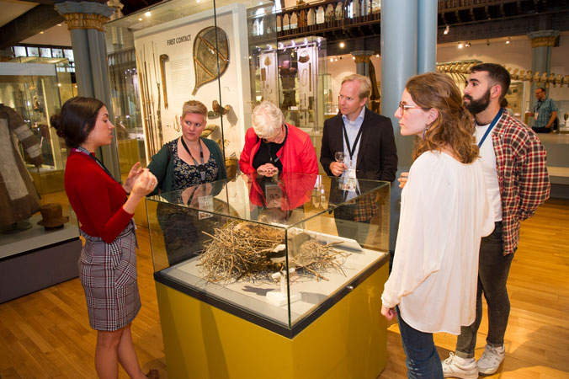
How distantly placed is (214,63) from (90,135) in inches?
107

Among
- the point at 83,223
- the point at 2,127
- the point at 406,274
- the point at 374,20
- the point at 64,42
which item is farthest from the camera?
the point at 64,42

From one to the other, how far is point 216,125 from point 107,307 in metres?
3.01

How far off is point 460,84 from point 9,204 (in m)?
9.02

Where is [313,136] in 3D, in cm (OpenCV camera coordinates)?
(60, -109, 798)

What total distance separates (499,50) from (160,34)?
10.9m

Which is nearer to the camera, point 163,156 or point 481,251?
point 481,251

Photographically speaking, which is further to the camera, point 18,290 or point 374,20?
point 374,20

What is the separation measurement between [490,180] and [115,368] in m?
2.30

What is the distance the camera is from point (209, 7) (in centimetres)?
434

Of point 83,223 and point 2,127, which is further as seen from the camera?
point 2,127

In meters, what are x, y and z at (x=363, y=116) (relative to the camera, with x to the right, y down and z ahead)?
(0.64, -0.59, 3.12)

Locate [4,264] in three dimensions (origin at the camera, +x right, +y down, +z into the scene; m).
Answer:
(-2.75, 0.73, 3.79)

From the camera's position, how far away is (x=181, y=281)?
6.75 feet

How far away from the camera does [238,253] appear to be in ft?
6.09

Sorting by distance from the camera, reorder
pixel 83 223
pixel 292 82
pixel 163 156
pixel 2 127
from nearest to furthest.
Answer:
pixel 83 223 < pixel 163 156 < pixel 2 127 < pixel 292 82

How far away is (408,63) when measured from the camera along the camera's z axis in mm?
3596

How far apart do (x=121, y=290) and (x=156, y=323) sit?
145cm

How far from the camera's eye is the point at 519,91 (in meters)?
10.8

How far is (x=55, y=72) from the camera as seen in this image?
13.7 feet

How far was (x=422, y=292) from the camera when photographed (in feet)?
5.03

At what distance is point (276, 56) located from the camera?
15.4ft

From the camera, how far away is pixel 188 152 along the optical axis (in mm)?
2820
